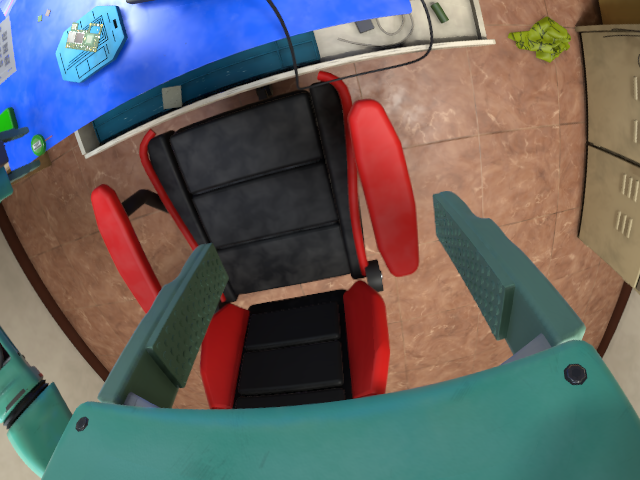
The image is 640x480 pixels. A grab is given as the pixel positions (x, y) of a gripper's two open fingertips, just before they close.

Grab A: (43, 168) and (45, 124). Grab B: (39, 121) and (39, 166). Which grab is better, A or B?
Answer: B

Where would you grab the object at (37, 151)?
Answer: [[36, 127], [43, 161]]

